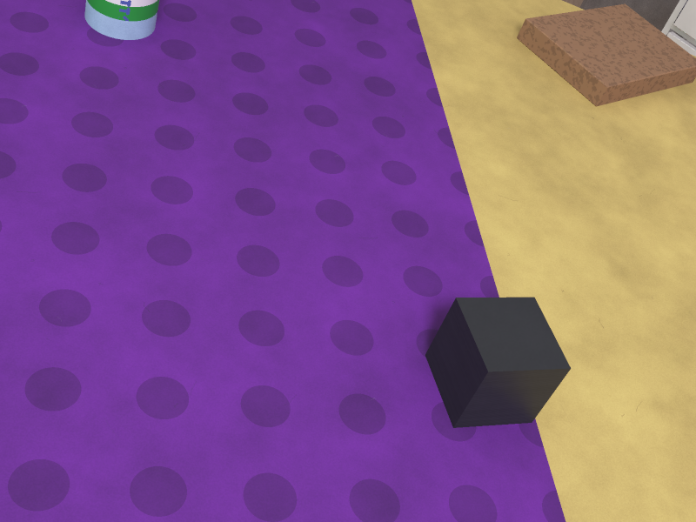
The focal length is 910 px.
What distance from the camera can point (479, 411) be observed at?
46.0cm

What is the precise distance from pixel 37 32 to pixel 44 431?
1.026 feet

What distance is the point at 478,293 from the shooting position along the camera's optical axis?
54.4 cm

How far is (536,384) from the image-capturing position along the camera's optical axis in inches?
17.91

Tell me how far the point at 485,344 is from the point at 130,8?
0.340 m

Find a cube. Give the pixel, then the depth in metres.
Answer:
(495, 361), 0.440 metres

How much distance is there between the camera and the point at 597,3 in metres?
2.382

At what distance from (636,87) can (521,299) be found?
365 millimetres

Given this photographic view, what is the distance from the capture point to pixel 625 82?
0.748m

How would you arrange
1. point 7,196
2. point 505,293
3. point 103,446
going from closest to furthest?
point 103,446
point 7,196
point 505,293

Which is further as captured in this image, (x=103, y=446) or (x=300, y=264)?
(x=300, y=264)

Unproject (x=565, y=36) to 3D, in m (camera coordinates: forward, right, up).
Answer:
(0.775, 0.185, 0.191)

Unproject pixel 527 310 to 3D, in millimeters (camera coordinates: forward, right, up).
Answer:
(473, 93, -26)

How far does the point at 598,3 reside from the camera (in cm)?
238.1

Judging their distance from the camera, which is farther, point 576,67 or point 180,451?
point 576,67

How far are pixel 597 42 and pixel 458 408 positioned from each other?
0.447 metres

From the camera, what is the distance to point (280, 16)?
2.313 ft

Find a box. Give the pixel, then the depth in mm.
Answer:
[608, 53], 776 mm

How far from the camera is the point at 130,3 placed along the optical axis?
1.988ft
